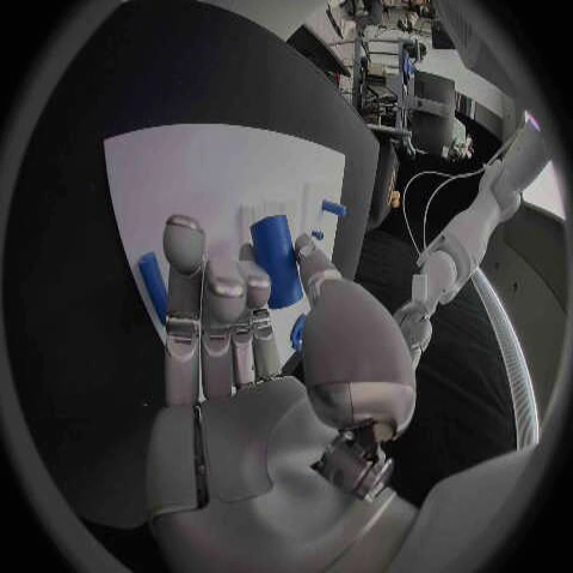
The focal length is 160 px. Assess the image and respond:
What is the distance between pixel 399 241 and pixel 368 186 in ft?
9.284

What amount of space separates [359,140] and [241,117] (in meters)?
0.386

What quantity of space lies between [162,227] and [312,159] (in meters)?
0.213

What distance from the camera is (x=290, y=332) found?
1.135 ft

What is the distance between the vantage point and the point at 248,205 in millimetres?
160

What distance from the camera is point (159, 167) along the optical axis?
8.4 cm

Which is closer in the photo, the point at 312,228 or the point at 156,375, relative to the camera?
the point at 156,375

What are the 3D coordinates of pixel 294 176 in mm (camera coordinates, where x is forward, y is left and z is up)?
(196, -16, 119)

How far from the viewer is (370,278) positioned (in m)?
1.579

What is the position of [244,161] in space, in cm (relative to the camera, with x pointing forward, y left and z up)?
(13.7, 3.7, 9.8)

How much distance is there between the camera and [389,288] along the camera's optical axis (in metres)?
1.465

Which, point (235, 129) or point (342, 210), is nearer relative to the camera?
point (235, 129)

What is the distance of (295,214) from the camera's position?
22.4 centimetres

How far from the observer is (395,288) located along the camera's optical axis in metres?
1.469

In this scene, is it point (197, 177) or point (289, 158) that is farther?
point (289, 158)

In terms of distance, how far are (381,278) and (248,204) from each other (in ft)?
5.999

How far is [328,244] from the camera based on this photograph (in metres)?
0.363

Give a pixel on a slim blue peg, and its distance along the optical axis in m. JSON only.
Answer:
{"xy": [153, 284], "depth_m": 0.096}
